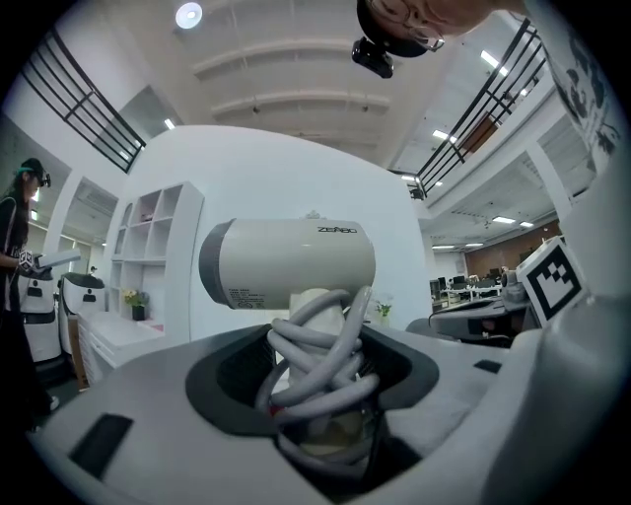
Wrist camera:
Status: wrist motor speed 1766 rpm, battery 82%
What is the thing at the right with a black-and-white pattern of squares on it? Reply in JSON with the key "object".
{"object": "fiducial marker"}

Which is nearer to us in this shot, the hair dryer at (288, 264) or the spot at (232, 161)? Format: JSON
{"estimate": "hair dryer at (288, 264)"}

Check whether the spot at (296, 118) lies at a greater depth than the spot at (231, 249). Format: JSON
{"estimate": true}

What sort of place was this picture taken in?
It is a bright, open indoor workspace with white walls, a high ceiling and railings on an upper level.

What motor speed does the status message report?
1766 rpm

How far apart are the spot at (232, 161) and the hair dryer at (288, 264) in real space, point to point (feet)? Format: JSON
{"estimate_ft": 5}

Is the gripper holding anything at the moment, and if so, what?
Nothing that can be clearly seen

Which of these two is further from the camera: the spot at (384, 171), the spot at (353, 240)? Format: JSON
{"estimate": "spot at (384, 171)"}

